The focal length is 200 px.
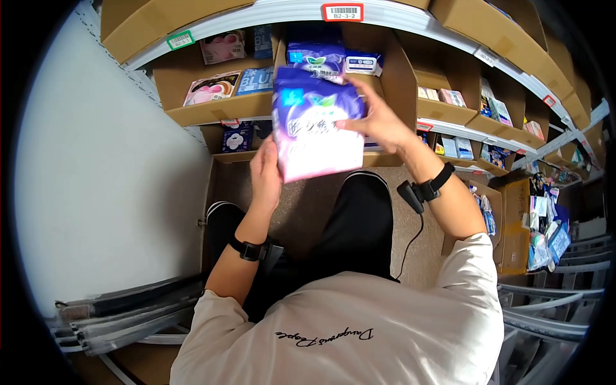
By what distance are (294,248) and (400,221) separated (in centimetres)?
56.0

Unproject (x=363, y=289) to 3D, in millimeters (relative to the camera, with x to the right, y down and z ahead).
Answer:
(85, 187, 332)

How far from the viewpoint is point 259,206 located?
13.26 inches

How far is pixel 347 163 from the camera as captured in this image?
36.3 centimetres

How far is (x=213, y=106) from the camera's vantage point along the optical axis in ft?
1.594

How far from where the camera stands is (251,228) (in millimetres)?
350

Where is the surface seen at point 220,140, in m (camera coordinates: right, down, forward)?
(-0.477, -0.242, 0.864)

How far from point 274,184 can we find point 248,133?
643 millimetres

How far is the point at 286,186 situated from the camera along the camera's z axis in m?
1.017

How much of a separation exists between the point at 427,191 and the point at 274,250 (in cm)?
31.1

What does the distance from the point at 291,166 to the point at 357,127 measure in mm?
131

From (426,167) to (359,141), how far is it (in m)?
0.131

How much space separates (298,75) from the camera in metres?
0.296

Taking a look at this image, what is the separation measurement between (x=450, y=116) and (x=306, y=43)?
0.495 metres

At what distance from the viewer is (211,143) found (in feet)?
2.566

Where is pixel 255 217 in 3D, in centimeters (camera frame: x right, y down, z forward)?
(-11.4, 5.1, 34.4)

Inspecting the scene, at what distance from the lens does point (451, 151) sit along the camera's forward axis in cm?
85.5

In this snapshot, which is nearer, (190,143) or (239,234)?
(239,234)

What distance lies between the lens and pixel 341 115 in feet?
1.057
